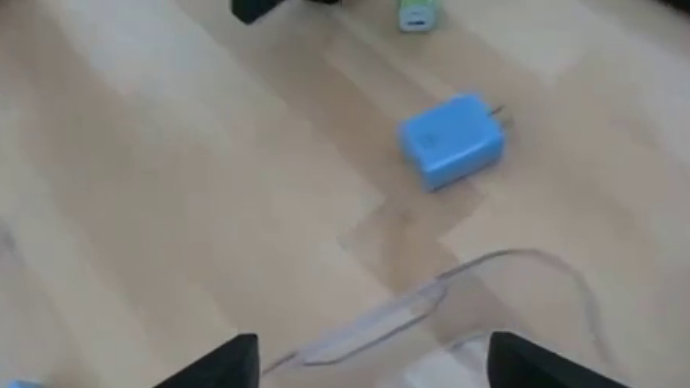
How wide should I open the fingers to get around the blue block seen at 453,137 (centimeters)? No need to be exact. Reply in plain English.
The true width of the blue block seen at 453,137 is 6 cm.
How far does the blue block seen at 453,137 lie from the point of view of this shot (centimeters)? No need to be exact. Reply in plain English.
Looking through the camera, the blue block seen at 453,137 is about 32 cm away.
